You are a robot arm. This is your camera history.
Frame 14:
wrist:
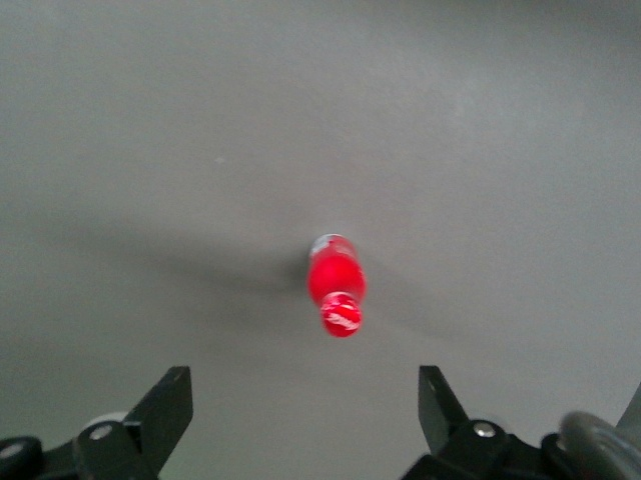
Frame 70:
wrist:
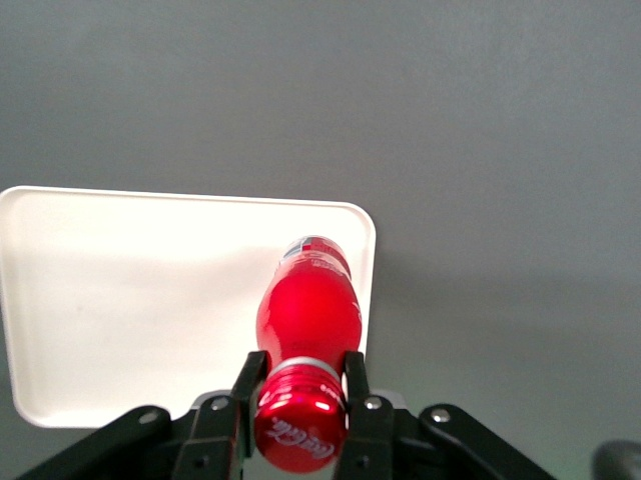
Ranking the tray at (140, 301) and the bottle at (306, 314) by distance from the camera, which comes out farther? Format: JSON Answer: {"value": "tray"}
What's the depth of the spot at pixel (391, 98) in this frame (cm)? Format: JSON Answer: {"value_cm": 36.0}
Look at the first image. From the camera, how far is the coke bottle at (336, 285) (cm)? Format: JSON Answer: {"value_cm": 29.7}
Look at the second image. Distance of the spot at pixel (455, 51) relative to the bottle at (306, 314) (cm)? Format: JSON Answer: {"value_cm": 30.9}
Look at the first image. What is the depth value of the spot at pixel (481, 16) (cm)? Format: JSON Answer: {"value_cm": 40.5}
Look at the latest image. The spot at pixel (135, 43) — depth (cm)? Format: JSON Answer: {"value_cm": 34.2}
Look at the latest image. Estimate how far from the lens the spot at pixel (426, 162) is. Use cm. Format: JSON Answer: {"value_cm": 37.6}
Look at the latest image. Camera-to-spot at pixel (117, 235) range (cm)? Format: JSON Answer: {"value_cm": 38.2}
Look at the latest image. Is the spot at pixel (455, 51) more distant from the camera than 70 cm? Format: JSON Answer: {"value": false}
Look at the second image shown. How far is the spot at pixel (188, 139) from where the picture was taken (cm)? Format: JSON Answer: {"value_cm": 36.4}
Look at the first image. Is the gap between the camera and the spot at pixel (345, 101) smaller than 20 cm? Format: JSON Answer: {"value": false}
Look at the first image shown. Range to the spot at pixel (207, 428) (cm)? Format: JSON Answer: {"value_cm": 48.6}
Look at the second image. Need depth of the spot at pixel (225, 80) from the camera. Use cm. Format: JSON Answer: {"value_cm": 35.2}
